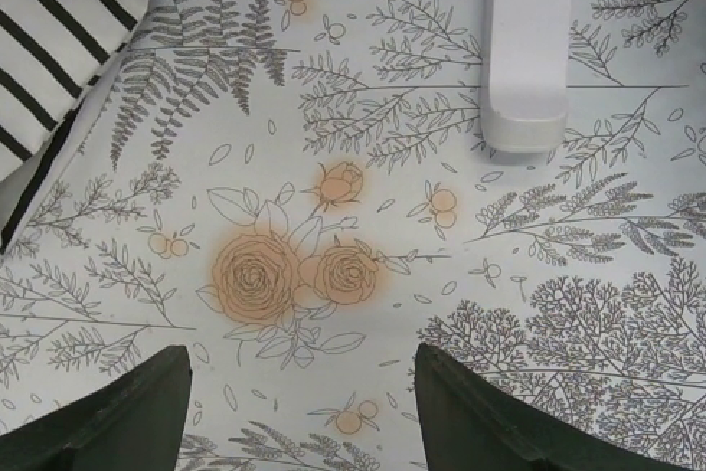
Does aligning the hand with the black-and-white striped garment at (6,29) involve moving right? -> no
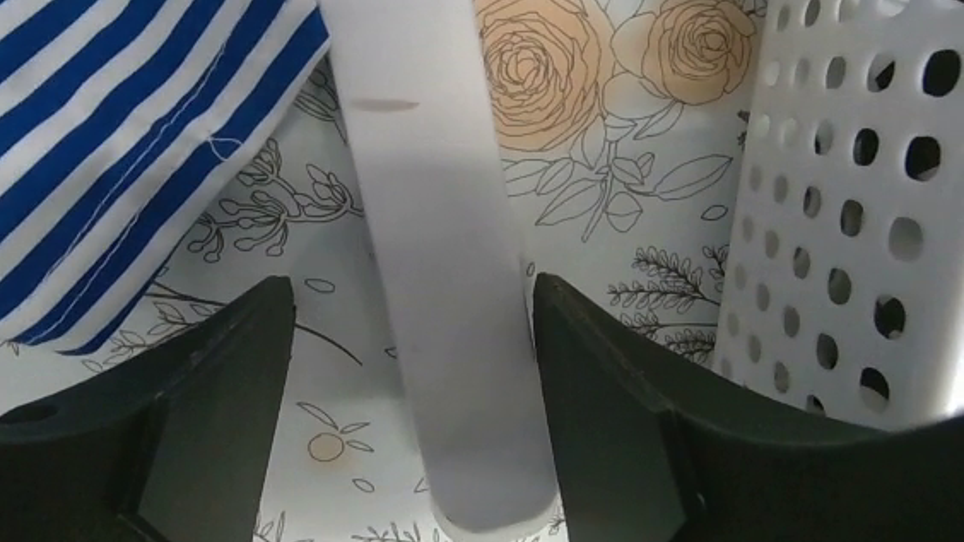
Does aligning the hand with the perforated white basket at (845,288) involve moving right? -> yes
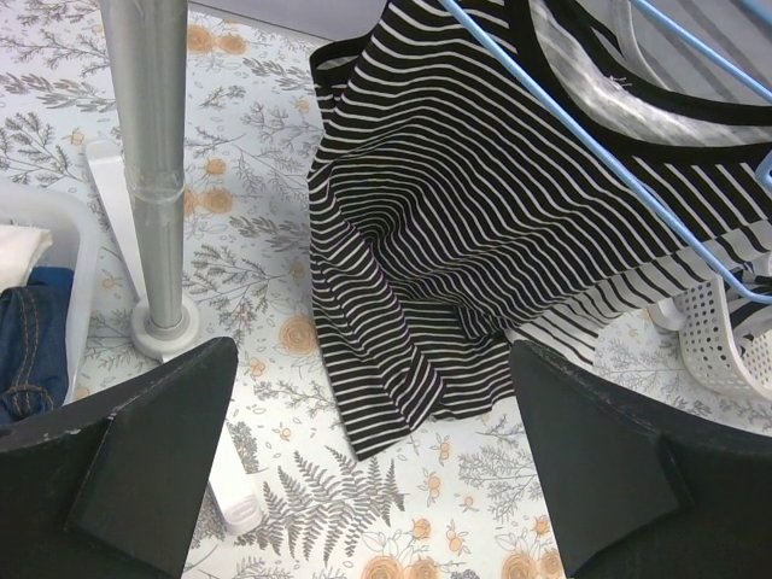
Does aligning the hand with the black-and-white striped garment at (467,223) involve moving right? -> yes
